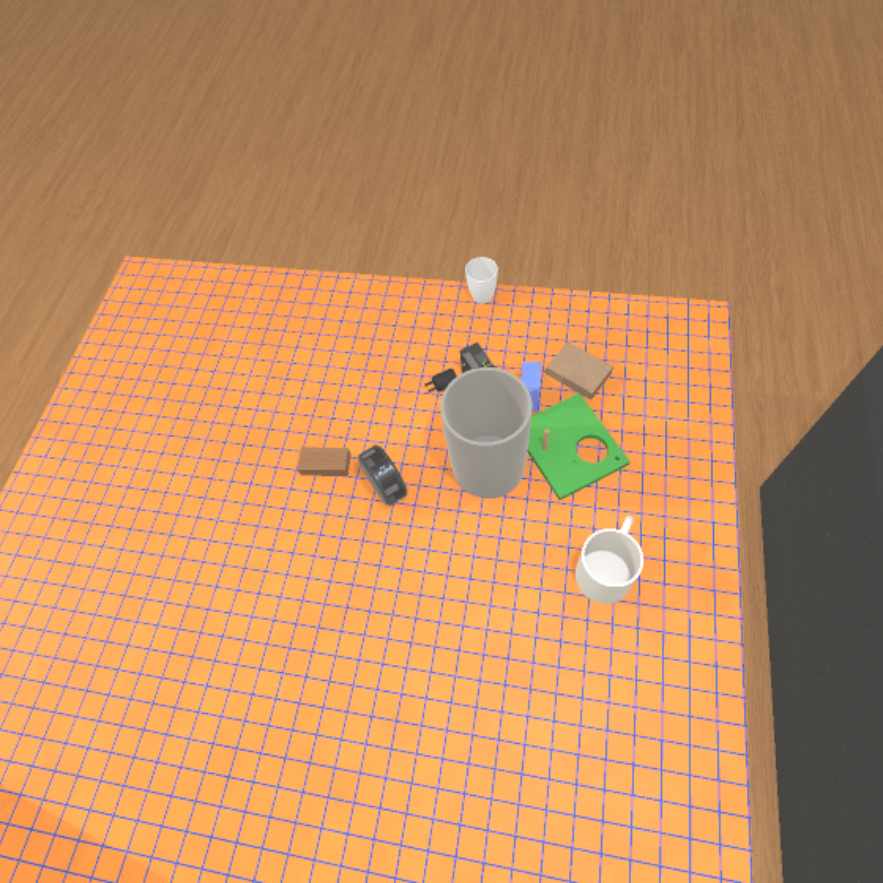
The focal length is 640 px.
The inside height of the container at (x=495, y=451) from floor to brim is 0.168 metres.
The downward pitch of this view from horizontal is 62 degrees.
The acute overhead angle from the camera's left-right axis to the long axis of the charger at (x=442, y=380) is 25 degrees.
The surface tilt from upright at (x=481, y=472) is 1 degree.
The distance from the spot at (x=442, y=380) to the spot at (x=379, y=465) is 0.198 metres.
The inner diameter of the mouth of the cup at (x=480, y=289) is 0.049 metres.
